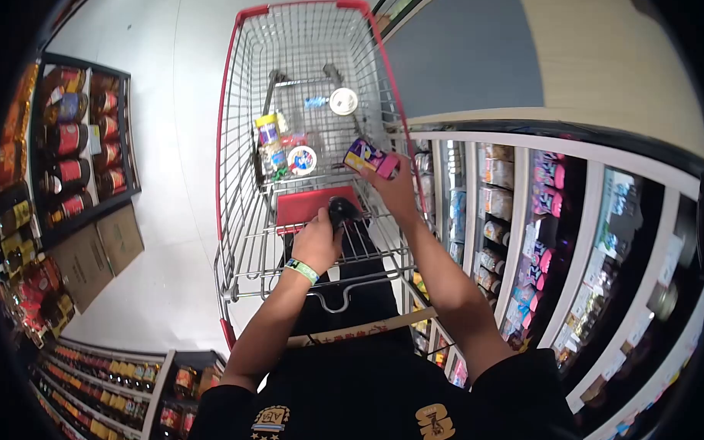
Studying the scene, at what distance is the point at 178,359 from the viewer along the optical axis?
134.1cm

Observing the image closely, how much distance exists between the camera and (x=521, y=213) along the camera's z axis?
1.713ft

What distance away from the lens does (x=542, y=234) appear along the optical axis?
549 mm

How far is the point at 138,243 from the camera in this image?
1077 mm

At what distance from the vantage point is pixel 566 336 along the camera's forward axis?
0.388m

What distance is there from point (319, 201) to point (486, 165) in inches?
21.08

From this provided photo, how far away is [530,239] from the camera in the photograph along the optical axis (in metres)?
0.525

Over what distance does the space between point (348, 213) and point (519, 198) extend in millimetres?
458

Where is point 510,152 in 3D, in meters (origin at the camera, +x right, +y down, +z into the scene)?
(0.472, -0.206, 0.574)

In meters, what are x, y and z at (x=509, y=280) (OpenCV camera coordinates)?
(0.484, 0.184, 0.595)

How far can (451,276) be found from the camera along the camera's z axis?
356 mm

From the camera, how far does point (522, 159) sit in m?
0.479

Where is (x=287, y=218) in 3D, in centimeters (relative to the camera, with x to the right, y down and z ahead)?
(-16.4, -0.3, 58.8)

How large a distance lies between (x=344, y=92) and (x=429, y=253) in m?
0.621

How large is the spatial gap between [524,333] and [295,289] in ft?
2.589

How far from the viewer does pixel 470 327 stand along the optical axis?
12.30 inches

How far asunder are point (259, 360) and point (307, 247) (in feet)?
0.706

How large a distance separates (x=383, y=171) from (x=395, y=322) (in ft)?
1.036
